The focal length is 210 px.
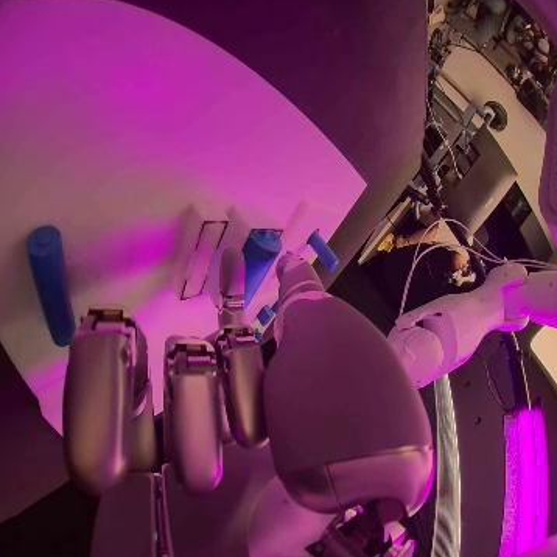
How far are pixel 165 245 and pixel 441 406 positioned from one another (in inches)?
128.16

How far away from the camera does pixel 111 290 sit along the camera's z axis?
95mm

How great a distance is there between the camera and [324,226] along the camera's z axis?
0.906 feet

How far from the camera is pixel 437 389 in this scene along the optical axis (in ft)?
7.62

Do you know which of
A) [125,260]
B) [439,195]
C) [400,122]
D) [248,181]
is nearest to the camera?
[125,260]

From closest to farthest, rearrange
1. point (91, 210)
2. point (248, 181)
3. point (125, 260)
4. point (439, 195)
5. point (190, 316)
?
point (91, 210) → point (125, 260) → point (248, 181) → point (190, 316) → point (439, 195)

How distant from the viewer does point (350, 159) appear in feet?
0.71

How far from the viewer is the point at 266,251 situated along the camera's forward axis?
0.461 feet

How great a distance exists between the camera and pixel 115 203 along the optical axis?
2.91 inches

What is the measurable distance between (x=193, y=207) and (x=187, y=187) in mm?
12

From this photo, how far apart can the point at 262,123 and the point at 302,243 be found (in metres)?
0.15

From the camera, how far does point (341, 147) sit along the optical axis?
0.18 m

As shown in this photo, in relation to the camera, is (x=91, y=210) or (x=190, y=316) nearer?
(x=91, y=210)

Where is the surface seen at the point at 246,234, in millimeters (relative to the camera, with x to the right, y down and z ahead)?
(-20, -23, 132)

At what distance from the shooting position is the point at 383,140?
245 millimetres

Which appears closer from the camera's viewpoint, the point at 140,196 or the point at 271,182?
the point at 140,196

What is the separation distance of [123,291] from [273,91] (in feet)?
0.41

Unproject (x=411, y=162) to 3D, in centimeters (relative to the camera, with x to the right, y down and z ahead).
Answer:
(32.2, -23.5, 43.3)

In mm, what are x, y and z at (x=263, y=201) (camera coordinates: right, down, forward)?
(-11, -47, 156)

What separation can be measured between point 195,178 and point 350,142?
16.3cm

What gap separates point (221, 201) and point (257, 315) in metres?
0.20

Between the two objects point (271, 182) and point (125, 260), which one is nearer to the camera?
point (125, 260)

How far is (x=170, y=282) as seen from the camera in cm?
13.4
